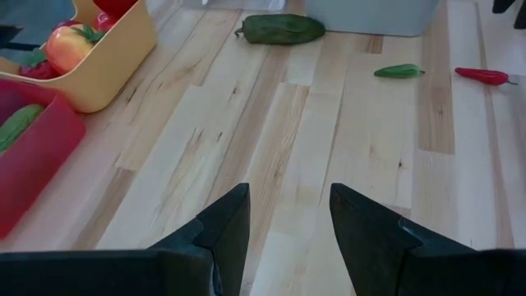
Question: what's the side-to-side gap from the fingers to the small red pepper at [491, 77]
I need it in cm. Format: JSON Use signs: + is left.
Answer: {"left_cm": -26.8}

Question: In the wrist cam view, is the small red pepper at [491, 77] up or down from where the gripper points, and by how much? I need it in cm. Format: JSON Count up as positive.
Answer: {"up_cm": 2.9}

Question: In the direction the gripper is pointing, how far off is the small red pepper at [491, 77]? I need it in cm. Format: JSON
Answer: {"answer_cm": 24.1}

